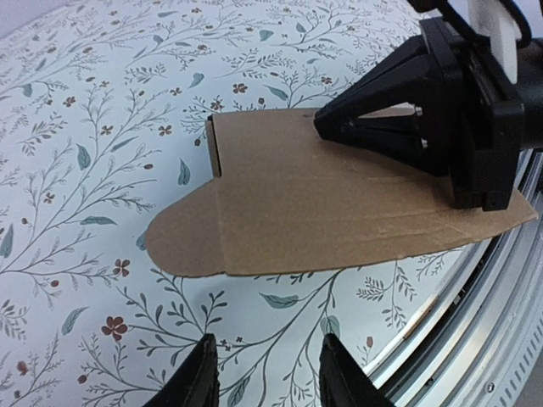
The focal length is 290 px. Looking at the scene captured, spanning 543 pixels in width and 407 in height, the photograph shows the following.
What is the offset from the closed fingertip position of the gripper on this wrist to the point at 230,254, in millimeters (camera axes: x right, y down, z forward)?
(-13, -34, 2)

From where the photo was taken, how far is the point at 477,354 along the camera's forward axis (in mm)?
192

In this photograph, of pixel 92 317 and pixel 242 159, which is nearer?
pixel 242 159

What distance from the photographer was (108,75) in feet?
0.94

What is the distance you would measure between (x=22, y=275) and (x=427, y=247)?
286 millimetres

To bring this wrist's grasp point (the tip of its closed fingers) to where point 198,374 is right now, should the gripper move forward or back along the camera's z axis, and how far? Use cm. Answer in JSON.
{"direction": "back", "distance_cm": 2.6}

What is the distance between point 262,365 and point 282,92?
0.26 metres

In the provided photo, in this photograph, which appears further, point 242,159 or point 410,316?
point 410,316

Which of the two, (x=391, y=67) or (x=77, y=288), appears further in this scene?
(x=77, y=288)

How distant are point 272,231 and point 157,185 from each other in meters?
0.16

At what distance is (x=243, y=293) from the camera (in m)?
0.20

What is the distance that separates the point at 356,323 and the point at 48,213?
0.27 m

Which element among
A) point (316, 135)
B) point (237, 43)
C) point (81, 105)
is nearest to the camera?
point (316, 135)

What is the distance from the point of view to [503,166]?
91mm

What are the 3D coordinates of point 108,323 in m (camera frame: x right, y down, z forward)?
(-0.118, 0.091, 0.176)

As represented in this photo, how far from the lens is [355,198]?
0.12 metres

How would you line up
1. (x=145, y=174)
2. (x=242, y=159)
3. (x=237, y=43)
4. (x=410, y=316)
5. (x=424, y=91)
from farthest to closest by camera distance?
(x=237, y=43)
(x=145, y=174)
(x=410, y=316)
(x=242, y=159)
(x=424, y=91)

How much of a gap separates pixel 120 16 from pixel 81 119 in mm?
226

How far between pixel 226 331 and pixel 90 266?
117 mm

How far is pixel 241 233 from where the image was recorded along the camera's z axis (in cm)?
10.2

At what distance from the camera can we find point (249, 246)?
0.10m

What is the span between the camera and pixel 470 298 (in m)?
0.22

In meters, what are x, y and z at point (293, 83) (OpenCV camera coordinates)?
(0.028, -0.131, 0.309)

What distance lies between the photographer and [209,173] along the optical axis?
0.24 meters

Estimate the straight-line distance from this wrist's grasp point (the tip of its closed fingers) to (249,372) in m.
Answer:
0.11

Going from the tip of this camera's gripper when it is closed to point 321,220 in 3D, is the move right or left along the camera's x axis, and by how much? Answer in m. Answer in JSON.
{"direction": "right", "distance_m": 0.020}

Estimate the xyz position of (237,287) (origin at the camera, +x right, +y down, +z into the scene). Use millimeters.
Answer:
(-23, 65, 203)
